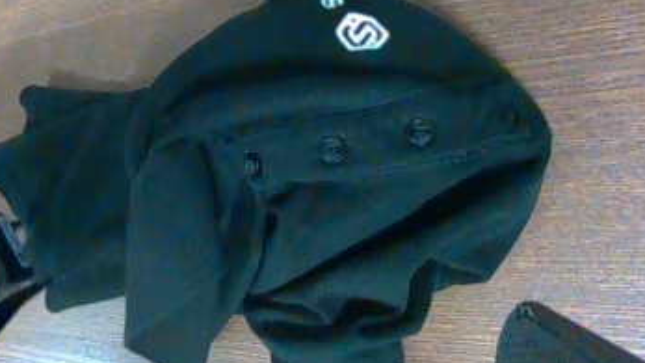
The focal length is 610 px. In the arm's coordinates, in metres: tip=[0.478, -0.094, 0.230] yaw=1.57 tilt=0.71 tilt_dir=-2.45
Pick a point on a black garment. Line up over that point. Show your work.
Black garment: at (300, 187)
Going straight down, the gripper lands at: (454, 227)
Offset right in the image ≈ -0.063 m
Offset up in the image ≈ 0.017 m
Image right, in the arm's axes = (cos(yaw), sin(yaw)) = (cos(1.57), sin(1.57)) = (0.001, 1.000)
Image up, in the arm's axes = (-sin(yaw), cos(yaw)) = (-1.000, 0.001)
Move = offset right · image right + offset up · image up = -0.063 · (0.001, 1.000) + 0.017 · (-1.000, 0.001) = (-0.017, -0.063) m
New position = tip + move = (0.478, -0.094) + (-0.017, -0.063) = (0.461, -0.157) m
Distance to move = √((-0.017)² + (-0.063)²) = 0.065 m
Lined up to begin with (within 0.02 m)? 0.065 ≥ 0.02, so no
